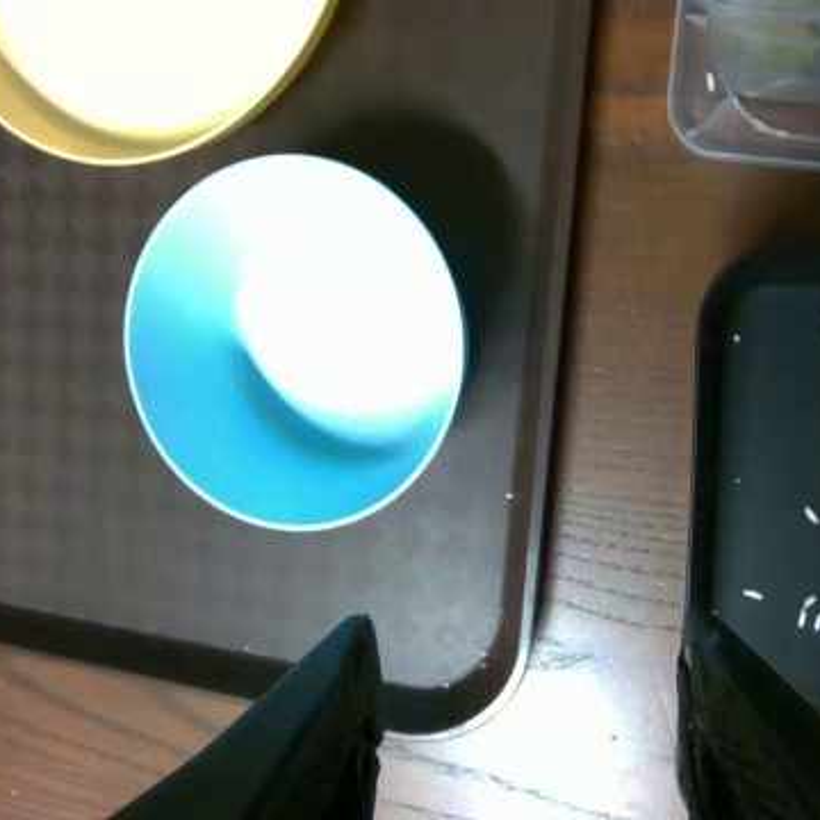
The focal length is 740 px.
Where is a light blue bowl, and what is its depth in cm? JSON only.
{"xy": [297, 326], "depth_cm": 28.2}
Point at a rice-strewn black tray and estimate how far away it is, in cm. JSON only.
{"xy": [807, 395], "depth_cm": 24.5}
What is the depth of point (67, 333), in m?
0.309
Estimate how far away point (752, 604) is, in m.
0.256
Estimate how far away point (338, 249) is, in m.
0.271
